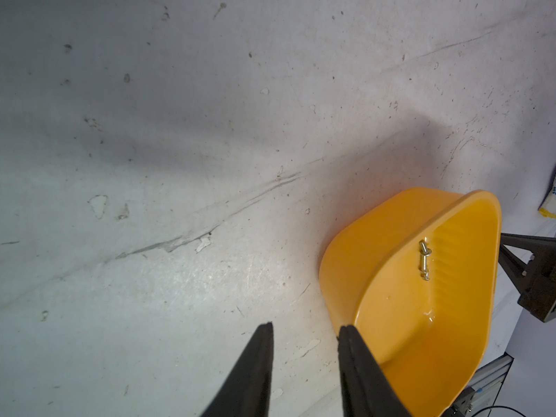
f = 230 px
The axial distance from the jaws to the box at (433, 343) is 0.132 meters.
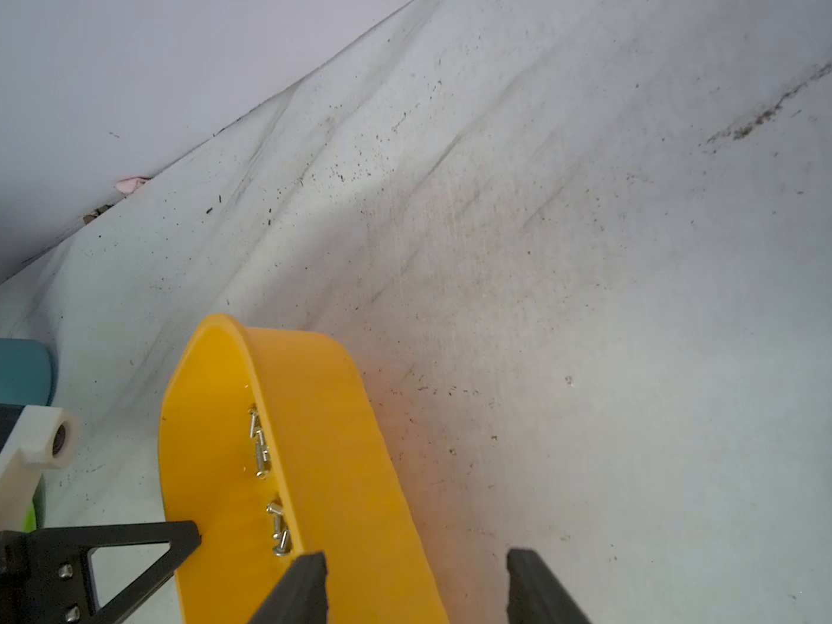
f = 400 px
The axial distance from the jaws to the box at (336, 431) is 0.079 meters.
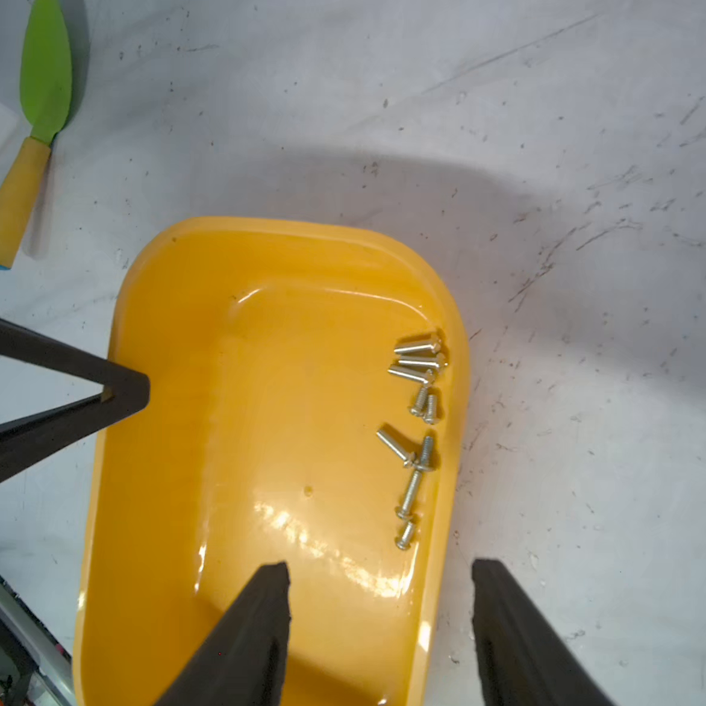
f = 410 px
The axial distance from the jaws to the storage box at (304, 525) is 0.106 meters.
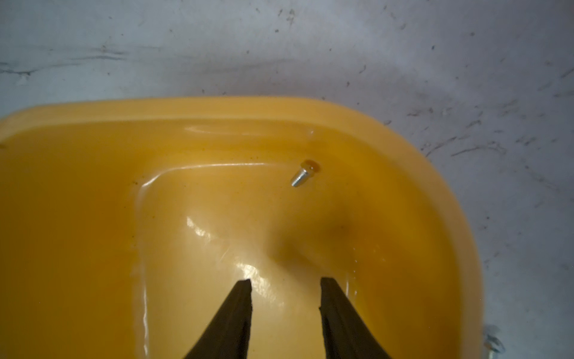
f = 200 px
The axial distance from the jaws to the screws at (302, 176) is 0.041 meters.
